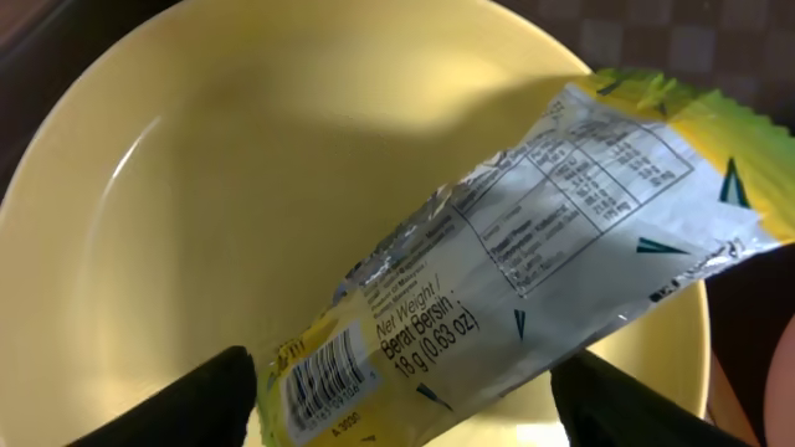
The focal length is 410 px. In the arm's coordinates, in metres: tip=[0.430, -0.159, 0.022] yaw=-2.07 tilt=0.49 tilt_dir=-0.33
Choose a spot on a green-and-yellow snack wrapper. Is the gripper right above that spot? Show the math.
Green-and-yellow snack wrapper: pixel (522, 248)
Going straight down, the gripper lands at: (397, 366)
Gap right in the picture: about 0.027 m
Gap up in the picture: about 0.028 m
Picture right, in the arm's axes = (cos(yaw), sin(yaw)) = (cos(-2.07), sin(-2.07)) = (-0.479, -0.878)
Picture up, in the arm's axes = (-sin(yaw), cos(yaw)) = (0.878, -0.479)
Move = gap right * picture right + gap up * picture up = 0.027 * (-0.479, -0.878) + 0.028 * (0.878, -0.479) = (0.012, -0.037) m
New position = tip + move = (0.430, -0.159) + (0.012, -0.037) = (0.442, -0.196) m
Length of the move = sqrt(0.012^2 + (-0.037)^2) = 0.039 m
Lined up (within 0.02 m)? 0.039 >= 0.02, so no
